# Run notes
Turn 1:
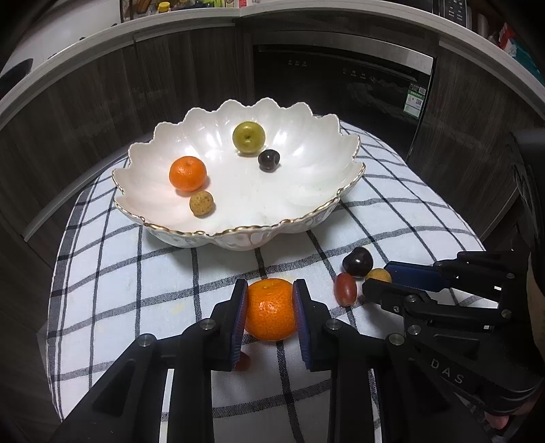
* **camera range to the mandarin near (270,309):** 11.5 centimetres
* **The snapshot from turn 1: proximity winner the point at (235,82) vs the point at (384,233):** The point at (384,233)
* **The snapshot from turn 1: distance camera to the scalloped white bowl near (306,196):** 23.0 centimetres
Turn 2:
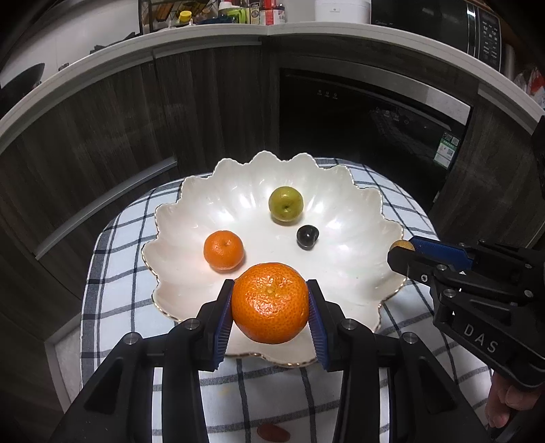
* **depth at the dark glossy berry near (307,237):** 25.0 centimetres
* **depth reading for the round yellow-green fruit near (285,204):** 26.6 centimetres
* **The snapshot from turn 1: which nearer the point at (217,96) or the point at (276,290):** The point at (276,290)
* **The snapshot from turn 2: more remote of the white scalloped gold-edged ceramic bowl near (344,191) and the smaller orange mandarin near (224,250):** The white scalloped gold-edged ceramic bowl
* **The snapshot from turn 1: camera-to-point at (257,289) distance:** 12.3 centimetres
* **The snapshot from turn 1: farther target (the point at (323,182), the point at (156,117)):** The point at (156,117)
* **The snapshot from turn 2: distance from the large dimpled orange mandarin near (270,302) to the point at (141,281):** 22.2 centimetres
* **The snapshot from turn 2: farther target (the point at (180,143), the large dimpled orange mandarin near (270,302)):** The point at (180,143)
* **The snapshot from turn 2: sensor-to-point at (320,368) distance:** 17.2 centimetres
